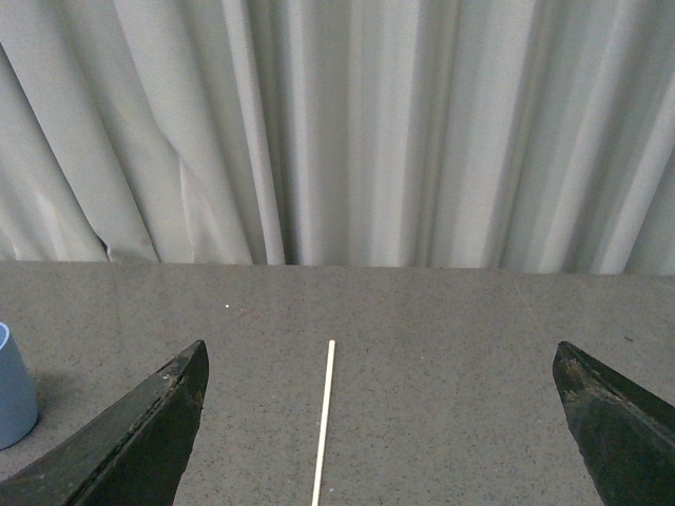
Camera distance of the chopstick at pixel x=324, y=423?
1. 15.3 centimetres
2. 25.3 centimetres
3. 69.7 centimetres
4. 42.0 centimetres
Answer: 4.
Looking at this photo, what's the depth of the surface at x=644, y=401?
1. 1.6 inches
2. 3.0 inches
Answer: 2.
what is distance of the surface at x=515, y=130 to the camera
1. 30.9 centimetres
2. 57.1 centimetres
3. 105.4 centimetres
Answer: 2.
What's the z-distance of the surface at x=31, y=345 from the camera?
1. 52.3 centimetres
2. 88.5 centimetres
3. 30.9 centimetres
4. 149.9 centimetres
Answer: 1.
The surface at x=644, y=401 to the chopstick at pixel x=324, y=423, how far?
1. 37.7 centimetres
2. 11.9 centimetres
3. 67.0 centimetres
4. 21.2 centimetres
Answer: 1.
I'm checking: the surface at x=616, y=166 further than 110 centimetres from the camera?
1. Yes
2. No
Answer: 2.
